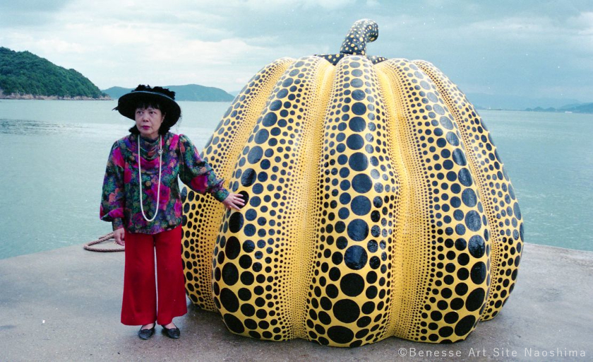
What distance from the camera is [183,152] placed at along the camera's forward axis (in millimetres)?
3623

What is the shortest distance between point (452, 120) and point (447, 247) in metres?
1.03

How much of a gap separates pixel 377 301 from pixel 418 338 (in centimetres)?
59

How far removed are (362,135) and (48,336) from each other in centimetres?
278

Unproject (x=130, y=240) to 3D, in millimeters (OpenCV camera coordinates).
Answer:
(-1234, 445, 3607)

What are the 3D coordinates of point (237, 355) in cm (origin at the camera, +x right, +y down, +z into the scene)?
(-41, 122, 341)

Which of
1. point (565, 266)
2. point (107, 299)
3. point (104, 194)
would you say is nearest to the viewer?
point (104, 194)

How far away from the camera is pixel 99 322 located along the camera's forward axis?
12.8 feet

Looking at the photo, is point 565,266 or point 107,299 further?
point 565,266

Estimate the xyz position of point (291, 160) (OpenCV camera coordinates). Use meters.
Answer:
(-0.04, -0.15, 3.56)

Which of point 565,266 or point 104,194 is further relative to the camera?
point 565,266

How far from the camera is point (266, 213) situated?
3.44 meters

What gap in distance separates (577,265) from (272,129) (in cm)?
450

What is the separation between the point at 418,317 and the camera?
3.61 m

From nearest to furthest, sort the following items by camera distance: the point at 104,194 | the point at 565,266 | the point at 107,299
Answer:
the point at 104,194
the point at 107,299
the point at 565,266

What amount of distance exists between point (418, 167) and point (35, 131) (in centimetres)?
2025

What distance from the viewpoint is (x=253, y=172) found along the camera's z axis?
353cm

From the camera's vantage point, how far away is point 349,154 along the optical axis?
136 inches

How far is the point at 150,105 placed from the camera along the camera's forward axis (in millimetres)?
3457

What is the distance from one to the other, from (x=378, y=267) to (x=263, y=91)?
1.81m

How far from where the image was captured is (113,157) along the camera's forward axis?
346cm

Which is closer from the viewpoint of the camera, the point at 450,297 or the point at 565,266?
the point at 450,297

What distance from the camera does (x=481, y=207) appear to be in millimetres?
3596
